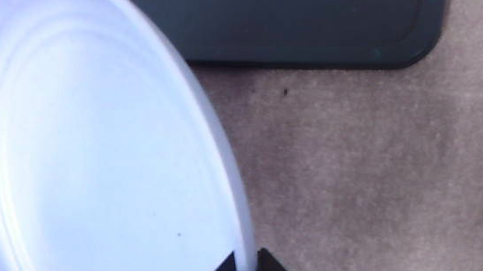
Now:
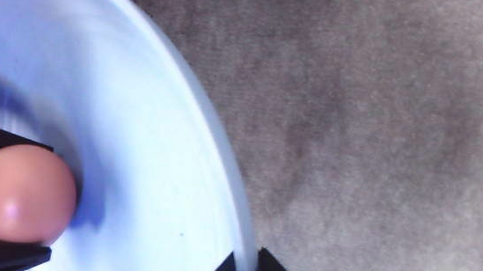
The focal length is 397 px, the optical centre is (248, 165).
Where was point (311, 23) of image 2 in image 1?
[233, 120]
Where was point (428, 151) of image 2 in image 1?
[322, 219]
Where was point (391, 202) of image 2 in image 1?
[298, 261]
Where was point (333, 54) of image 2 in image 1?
[251, 145]
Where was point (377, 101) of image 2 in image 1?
[284, 181]
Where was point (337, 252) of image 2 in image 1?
out of view
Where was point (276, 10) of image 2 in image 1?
hidden
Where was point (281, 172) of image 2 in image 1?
hidden
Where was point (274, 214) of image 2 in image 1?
out of view
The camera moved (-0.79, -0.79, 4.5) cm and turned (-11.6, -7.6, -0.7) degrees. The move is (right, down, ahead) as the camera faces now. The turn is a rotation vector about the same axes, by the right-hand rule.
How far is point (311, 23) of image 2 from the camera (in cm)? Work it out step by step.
Match in image 1: (233, 120)
Lens distortion: small
Without the rotation = (233, 120) rotated by (11.6, 7.6, 0.7) degrees = (288, 35)
Disparity in x = 288 - 311 = -23 px
Pixels from centre = 288 - 248 = 40 px
Depth = (focal length × move right - pixels from centre × move ahead) / disparity = (397 × (-0.79) - 40 × 4.5) / (-23) = (-313.63 - 180) / (-23) = -493.63 / (-23) = 21.5 cm
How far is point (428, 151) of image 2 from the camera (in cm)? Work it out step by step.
Match in image 1: (322, 219)
Lens distortion: small
Without the rotation = (322, 219) rotated by (11.6, 7.6, 0.7) degrees = (377, 140)
Disparity in x = 377 - 428 = -51 px
Pixels from centre = 377 - 248 = 129 px
Depth = (focal length × move right - pixels from centre × move ahead) / disparity = (397 × (-0.79) - 129 × 4.5) / (-51) = (-313.63 - 580.5) / (-51) = -894.13 / (-51) = 17.5 cm
